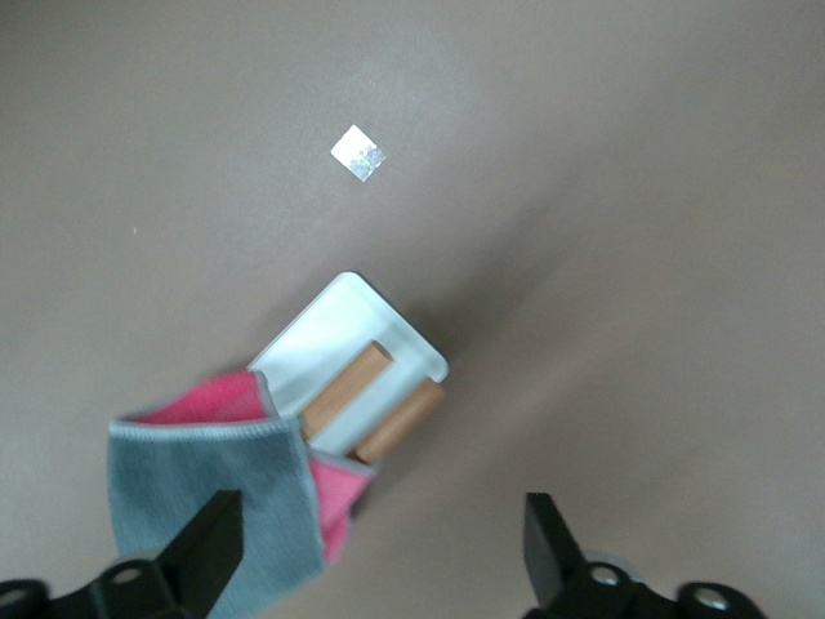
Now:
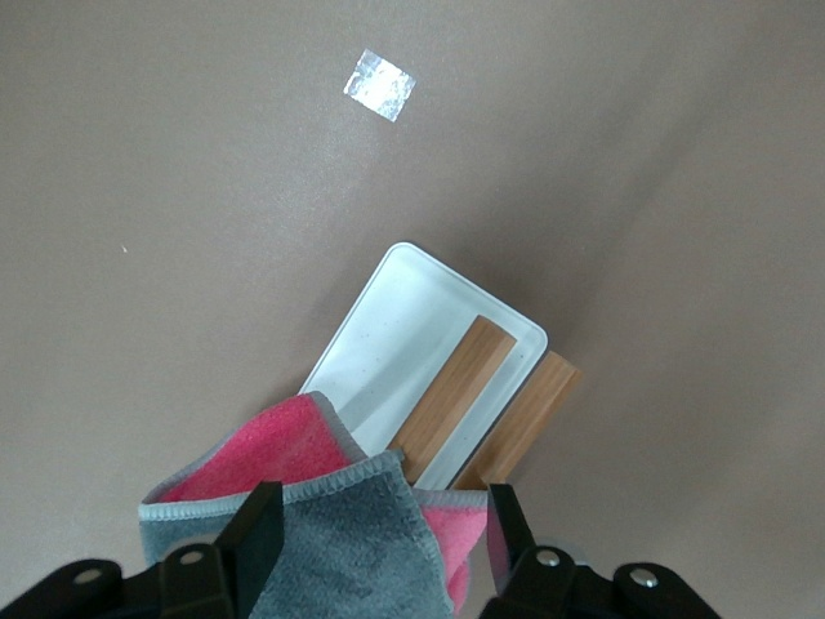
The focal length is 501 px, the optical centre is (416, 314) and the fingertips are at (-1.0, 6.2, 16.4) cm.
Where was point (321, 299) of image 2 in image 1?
[280, 301]
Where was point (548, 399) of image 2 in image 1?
[411, 408]
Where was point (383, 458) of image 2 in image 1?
[291, 422]
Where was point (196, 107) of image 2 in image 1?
[215, 137]
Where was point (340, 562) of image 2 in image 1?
[246, 484]
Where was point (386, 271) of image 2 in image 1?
[332, 291]
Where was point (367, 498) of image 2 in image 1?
[273, 445]
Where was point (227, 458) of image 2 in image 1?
[181, 404]
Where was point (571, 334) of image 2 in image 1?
[465, 367]
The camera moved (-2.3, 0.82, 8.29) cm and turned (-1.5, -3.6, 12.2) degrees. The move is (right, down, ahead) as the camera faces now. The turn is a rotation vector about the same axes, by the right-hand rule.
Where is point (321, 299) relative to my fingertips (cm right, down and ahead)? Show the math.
Match in image 1: (280, 301)
Lens distortion: small
Without the rotation = (280, 301) rotated by (1.5, 3.6, -12.2) degrees = (312, 314)
Disparity in y = 314 − 299 = 15 px
Pixels from centre = 314 − 314 = 0 px
Depth = (focal length × move down − pixels from centre × move ahead) / disparity = (501 × 0.82 − 0 × 8.29) / 15 = (410.82 − 0) / 15 = 410.82 / 15 = 27.4 cm
Right of the camera = (x − centre x) × depth / focal length = (321 − 416) × 27.4 / 501 = -5.2 cm
Down from the camera = (y − centre y) × depth / focal length = (299 − 314) × 27.4 / 501 = -0.8 cm
From the fingertips = (right, down, depth) − fingertips = (-5.2, -0.8, 27.4) − (-1.0, 6.2, 16.4) = (-4.2, -7.0, 11.0) cm
Between the fingers? no
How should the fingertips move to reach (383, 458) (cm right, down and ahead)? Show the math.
Match in image 1: (291, 422)
Lens distortion: small
Without the rotation = (291, 422) rotated by (1.5, 3.6, -12.2) degrees = (348, 427)
Disparity in x = 348 − 383 = -35 px
Pixels from centre = 348 − 416 = -68 px
Depth = (focal length × move right − pixels from centre × move ahead) / disparity = (501 × (-2.3) − (-68) × 8.29) / (-35) = (-1152.3 − (-563.72)) / (-35) = -588.58 / (-35) = 16.8 cm
Right of the camera = (x − centre x) × depth / focal length = (383 − 416) × 16.8 / 501 = -1.1 cm
Down from the camera = (y − centre y) × depth / focal length = (458 − 314) × 16.8 / 501 = 4.8 cm
From the fingertips = (right, down, depth) − fingertips = (-1.1, 4.8, 16.8) − (-1.0, 6.2, 16.4) = (-0.1, -1.4, 0.4) cm
Between the fingers? maybe
